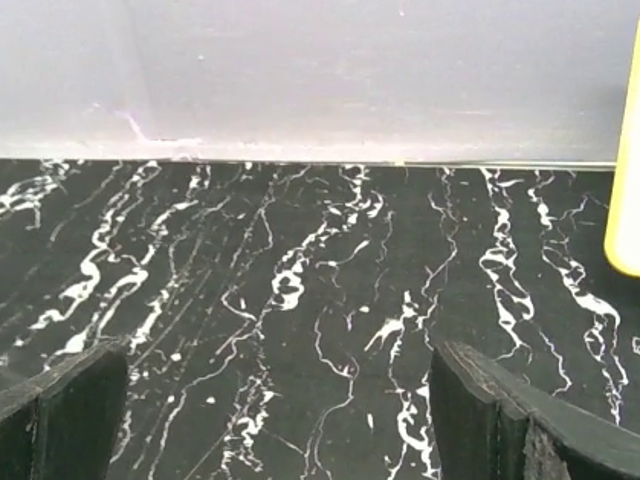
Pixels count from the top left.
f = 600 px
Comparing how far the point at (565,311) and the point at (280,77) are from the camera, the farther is the point at (280,77).
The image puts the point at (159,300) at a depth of 457 mm.
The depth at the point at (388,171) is 573 mm.
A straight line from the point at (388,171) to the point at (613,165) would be 200 mm long.
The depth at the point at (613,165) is 546 mm.
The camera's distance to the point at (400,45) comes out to 548 mm.
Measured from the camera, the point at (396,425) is 350 mm away.
